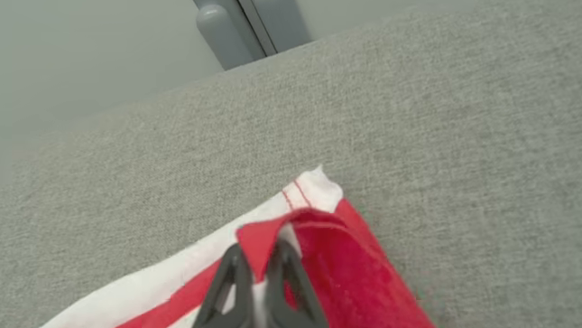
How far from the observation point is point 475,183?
152 millimetres

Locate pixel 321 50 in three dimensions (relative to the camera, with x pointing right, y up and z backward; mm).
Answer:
(14, 53, -222)

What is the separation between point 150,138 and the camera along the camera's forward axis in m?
0.224

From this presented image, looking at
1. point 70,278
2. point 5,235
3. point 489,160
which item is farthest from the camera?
point 5,235

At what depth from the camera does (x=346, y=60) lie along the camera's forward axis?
0.699 feet

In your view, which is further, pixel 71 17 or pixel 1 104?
pixel 1 104

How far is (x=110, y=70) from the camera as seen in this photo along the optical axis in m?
0.563

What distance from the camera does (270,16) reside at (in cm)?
50.3

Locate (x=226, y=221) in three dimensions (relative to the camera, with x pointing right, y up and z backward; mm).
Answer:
(-26, -23, -175)

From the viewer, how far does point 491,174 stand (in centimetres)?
15.3

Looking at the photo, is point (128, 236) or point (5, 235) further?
point (5, 235)

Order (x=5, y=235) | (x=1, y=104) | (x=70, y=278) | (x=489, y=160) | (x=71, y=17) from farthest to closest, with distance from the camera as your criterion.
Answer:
(x=1, y=104), (x=71, y=17), (x=5, y=235), (x=70, y=278), (x=489, y=160)

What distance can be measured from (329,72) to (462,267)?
0.357 feet

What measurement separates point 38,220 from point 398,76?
0.605 ft

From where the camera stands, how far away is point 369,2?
498 millimetres

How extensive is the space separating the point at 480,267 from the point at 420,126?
0.198ft

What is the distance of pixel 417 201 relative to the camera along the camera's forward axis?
0.154 metres

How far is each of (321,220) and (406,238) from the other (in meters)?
0.030

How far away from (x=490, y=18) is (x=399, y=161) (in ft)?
0.258

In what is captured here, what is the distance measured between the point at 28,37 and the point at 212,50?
22.0cm

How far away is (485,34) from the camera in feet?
0.638

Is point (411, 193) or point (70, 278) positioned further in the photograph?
point (70, 278)

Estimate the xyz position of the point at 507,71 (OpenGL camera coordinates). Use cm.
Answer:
(8.0, 3.3, -17.9)
